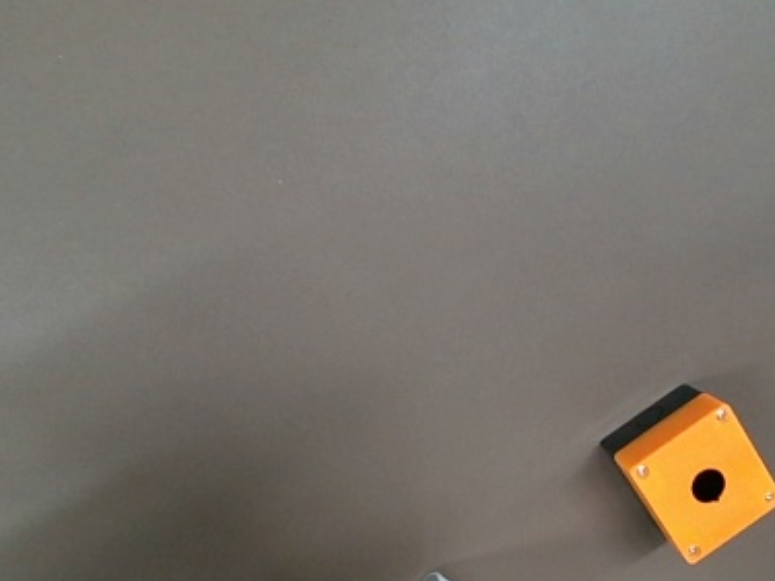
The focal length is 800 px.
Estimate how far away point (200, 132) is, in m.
0.448
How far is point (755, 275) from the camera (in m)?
0.518
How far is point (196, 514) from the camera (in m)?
0.498
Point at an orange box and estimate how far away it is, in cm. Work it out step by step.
Pixel: (685, 452)
Endpoints: (653, 407), (739, 531)
Span in the image = √((739 − 653)² + (531 − 407)²) = 151 px
Actual span ≈ 9.4 cm
Depth = focal length × actual span / span in the image = 800 × 9.4 / 151 = 49.8 cm
